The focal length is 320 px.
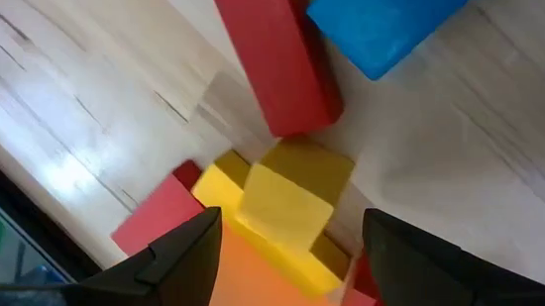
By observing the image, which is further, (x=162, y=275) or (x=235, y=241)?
(x=235, y=241)

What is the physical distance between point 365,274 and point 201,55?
0.107m

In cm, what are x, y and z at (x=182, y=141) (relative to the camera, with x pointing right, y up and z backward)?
(-4.4, 0.6, -15.7)

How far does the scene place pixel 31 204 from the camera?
26.4 centimetres

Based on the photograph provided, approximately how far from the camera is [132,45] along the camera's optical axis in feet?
0.476

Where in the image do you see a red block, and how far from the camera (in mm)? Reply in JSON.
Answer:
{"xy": [275, 63], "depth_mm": 104}

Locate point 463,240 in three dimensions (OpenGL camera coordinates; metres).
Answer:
(0.070, -0.032, -0.117)

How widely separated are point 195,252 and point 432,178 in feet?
0.277

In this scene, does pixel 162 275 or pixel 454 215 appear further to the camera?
pixel 454 215

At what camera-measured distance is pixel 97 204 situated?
220 millimetres

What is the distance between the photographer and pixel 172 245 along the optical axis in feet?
0.238

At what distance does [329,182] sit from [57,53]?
0.161m

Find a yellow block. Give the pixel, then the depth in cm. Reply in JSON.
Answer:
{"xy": [284, 206], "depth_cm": 10.8}

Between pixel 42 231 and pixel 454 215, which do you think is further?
pixel 42 231

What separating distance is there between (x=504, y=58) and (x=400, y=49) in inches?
1.18

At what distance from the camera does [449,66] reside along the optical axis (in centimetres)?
9.7

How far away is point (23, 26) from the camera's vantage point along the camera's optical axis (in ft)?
0.566

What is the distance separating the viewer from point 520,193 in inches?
4.04

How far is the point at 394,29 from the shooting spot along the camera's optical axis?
0.086 meters

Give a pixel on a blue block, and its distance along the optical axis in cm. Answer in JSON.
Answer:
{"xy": [390, 19], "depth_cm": 8.5}
